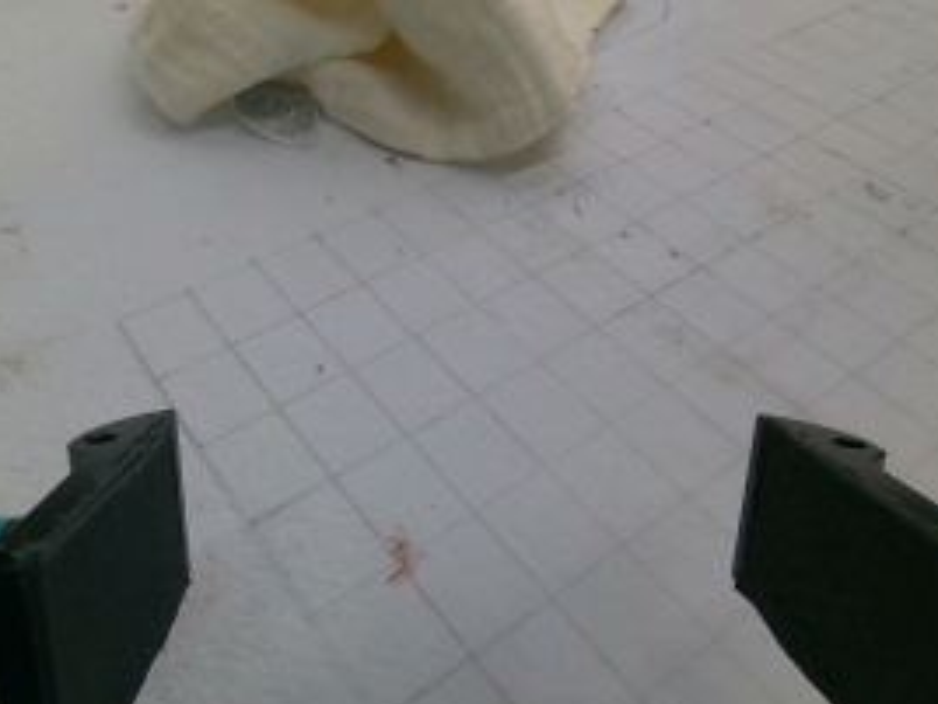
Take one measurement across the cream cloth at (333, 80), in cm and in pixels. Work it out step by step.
True span ≈ 13.9 cm
Edges: (138, 80), (582, 80)
Apparent span = 582 - 138 = 444 px
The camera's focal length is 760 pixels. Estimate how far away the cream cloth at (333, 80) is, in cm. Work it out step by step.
Distance from the camera = focal length · true span / apparent span = 760 · 13.9 / 444 = 23.8 cm
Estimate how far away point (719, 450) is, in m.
0.168
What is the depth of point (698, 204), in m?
0.224
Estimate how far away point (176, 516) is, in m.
0.103
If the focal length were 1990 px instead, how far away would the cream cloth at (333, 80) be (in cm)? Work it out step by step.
Distance from the camera = focal length · true span / apparent span = 1990 · 13.9 / 444 = 62.3 cm
